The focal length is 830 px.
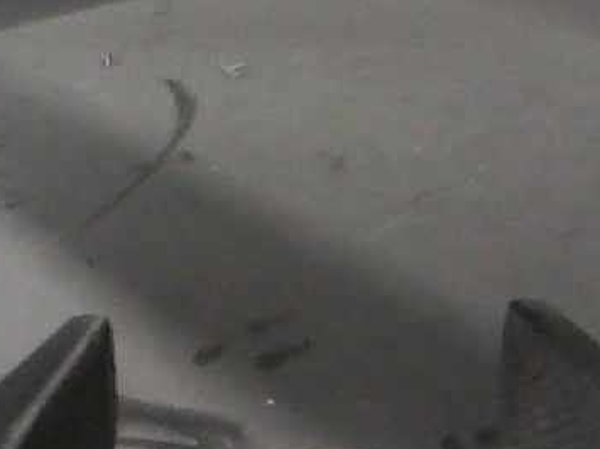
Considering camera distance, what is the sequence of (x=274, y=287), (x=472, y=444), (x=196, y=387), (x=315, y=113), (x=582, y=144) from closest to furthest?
(x=472, y=444) → (x=196, y=387) → (x=274, y=287) → (x=582, y=144) → (x=315, y=113)

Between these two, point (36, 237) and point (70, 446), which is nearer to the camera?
point (70, 446)

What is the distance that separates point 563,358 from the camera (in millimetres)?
110

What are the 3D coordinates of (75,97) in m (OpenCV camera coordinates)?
(-0.134, -0.076, 0.495)

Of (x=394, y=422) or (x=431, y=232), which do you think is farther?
(x=431, y=232)

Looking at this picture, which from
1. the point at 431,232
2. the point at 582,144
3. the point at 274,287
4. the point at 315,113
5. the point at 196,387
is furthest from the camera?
the point at 315,113

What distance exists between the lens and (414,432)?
28.7cm

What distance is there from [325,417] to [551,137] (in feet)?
0.76

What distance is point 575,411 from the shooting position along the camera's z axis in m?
0.10

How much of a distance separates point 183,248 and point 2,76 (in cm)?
22.4

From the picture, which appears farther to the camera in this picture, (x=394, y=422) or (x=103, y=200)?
(x=103, y=200)

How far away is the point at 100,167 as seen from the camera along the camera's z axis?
429 mm

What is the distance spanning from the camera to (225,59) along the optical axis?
53.9 centimetres

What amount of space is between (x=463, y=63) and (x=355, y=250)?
214 millimetres

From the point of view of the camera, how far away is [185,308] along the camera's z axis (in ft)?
1.11

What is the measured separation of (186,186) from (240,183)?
0.03 meters

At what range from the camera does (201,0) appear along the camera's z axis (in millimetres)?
627

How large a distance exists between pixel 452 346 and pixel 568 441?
219 mm

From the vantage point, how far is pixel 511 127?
45.9cm

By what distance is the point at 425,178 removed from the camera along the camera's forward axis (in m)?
0.42

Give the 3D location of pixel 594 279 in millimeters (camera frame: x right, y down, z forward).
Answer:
(123, 23, 352)

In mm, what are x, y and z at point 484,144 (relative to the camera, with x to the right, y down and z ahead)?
(98, -43, 444)

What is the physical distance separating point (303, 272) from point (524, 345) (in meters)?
0.24
